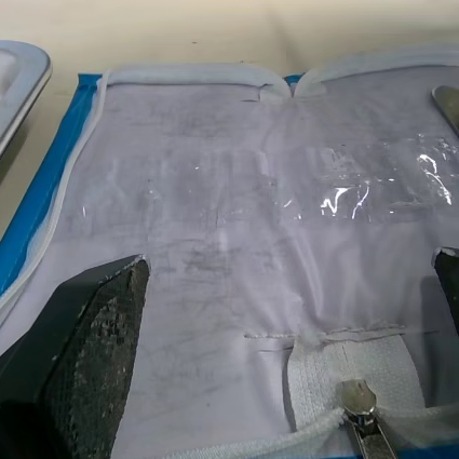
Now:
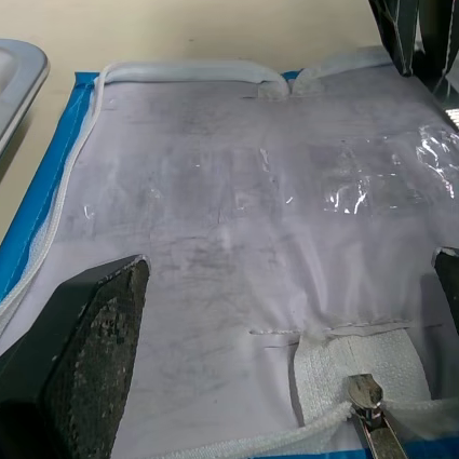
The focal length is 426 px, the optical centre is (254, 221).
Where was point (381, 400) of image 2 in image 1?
[374, 406]
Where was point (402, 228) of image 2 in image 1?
[400, 233]
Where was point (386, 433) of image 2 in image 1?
[378, 440]
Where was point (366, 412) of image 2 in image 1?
[359, 418]
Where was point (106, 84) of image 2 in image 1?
[108, 86]
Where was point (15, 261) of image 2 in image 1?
[13, 261]
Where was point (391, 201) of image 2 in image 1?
[390, 206]
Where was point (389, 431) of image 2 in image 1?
[382, 438]
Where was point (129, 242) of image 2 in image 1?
[126, 243]
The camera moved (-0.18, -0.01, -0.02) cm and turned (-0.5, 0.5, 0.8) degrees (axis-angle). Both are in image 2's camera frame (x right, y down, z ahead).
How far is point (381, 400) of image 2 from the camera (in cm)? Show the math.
In image 1: (374, 406)
Lens distortion: small
Without the rotation = (374, 406) rotated by (0.5, -0.5, -0.8) degrees = (372, 400)
Disparity in x = 372 − 381 = -9 px, too small to triangulate
Depth ≈ 8.5 cm
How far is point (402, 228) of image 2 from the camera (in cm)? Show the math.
In image 1: (400, 233)
Lens distortion: small
Without the rotation = (400, 233) rotated by (0.5, -0.5, -0.8) degrees = (396, 227)
Disparity in x = 396 − 402 = -6 px, too small to triangulate
Depth ≈ 11.8 cm
